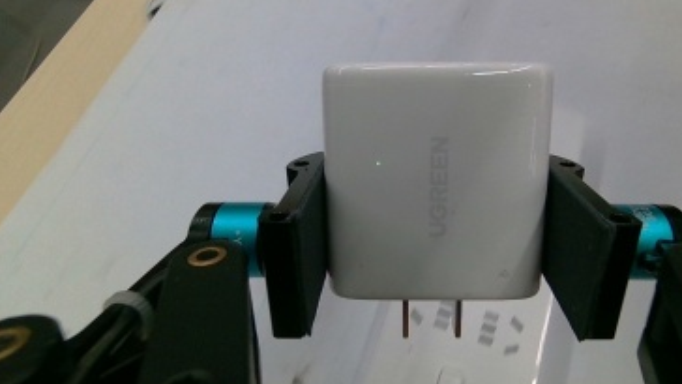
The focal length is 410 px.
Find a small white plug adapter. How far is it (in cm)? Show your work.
Location: (439, 128)
Endpoints: (437, 64), (437, 298)
Size in the image = 298 − 64 = 234 px
Real size ≈ 5.1 cm
Distance from the camera = focal length × real size ÷ size in the image = 410 × 5.1 ÷ 234 = 8.9 cm
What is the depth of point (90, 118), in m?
0.321
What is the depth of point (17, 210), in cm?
29.1
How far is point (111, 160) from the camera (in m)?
0.305
